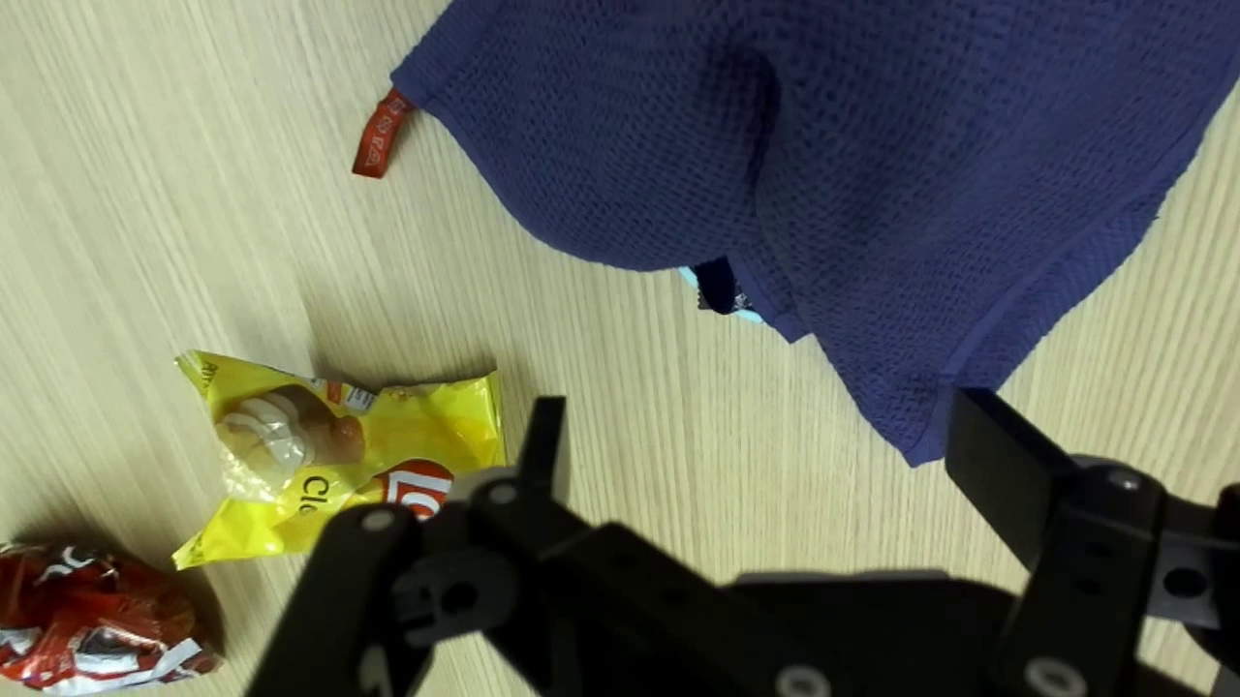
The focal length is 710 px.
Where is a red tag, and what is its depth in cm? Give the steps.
Pixel: (382, 134)
Endpoints: (363, 175), (400, 94)
Size in pixels = √((400 - 363)² + (175 - 94)²) = 89 px
True size ≈ 3.8 cm
Depth = focal length · true size / size in pixels = 710 · 3.8 / 89 = 30.3 cm
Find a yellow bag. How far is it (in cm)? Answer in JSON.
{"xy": [330, 455], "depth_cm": 30.5}
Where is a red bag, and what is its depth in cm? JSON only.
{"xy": [97, 615], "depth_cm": 39.2}
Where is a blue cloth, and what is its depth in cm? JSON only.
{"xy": [920, 212], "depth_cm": 19.6}
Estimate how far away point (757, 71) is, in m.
0.177
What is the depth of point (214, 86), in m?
0.297
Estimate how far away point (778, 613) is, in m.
0.089
